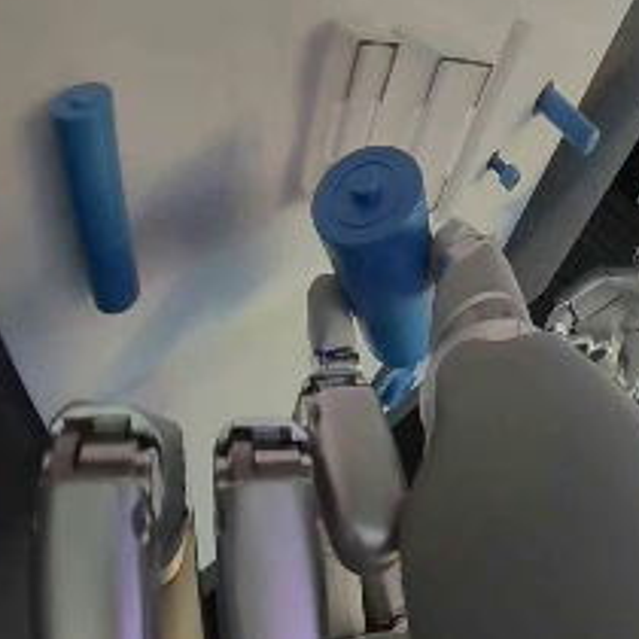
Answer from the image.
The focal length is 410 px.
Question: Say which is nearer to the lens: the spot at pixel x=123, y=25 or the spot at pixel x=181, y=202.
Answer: spot at pixel x=123, y=25

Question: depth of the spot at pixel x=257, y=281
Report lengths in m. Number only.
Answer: 0.177

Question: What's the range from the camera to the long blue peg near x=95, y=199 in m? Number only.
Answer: 0.097

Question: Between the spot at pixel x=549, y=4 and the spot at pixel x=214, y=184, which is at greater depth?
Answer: spot at pixel x=549, y=4

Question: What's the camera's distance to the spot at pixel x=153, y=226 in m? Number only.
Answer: 0.128

